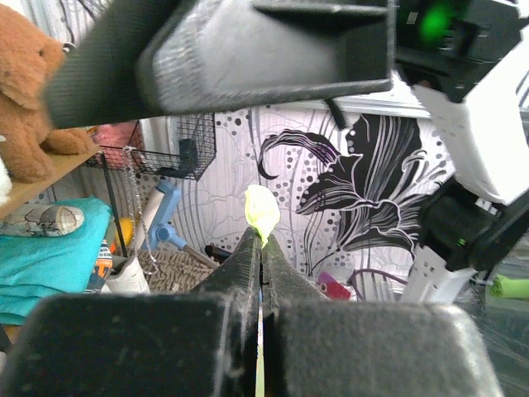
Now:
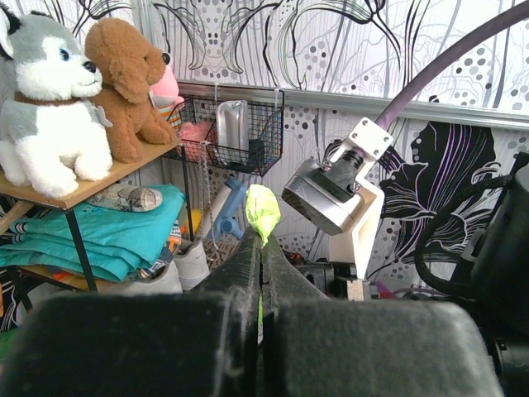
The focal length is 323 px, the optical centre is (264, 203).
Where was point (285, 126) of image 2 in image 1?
[217, 123]
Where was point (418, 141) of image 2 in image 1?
[352, 133]
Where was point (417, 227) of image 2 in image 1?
[356, 216]
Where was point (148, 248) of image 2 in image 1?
[72, 279]
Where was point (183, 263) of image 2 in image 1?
[118, 284]
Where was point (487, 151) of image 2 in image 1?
[414, 140]
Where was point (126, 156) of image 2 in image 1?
[30, 174]
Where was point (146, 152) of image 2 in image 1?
[57, 166]
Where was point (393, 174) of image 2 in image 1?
[331, 166]
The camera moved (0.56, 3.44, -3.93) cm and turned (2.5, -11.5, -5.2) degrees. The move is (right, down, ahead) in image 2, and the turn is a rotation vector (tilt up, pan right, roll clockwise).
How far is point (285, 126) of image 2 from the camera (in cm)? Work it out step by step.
In image 1: (217, 123)
Lens distortion: small
Without the rotation = (217, 123) rotated by (-2.5, 11.5, 5.2) degrees = (289, 137)
Parallax in y = 137 - 126 = 11 px
Pixels from centre = 137 - 203 = -66 px
Depth = (focal length * move down - pixels from centre * move ahead) / parallax = (323 * 3.44 - (-66) * (-3.93)) / 11 = (1111.12 - 259.38) / 11 = 851.74 / 11 = 77.4 cm
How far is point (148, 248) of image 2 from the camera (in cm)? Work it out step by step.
In image 1: (72, 279)
Lens distortion: small
Without the rotation = (72, 279) rotated by (-2.5, 11.5, 5.2) degrees = (144, 273)
Parallax in y = 273 - 248 = 25 px
Pixels from centre = 273 - 203 = 70 px
Depth = (focal length * move down - pixels from centre * move ahead) / parallax = (323 * 3.44 - 70 * (-3.93)) / 25 = (1111.12 - (-275.1)) / 25 = 1386.22 / 25 = 55.4 cm
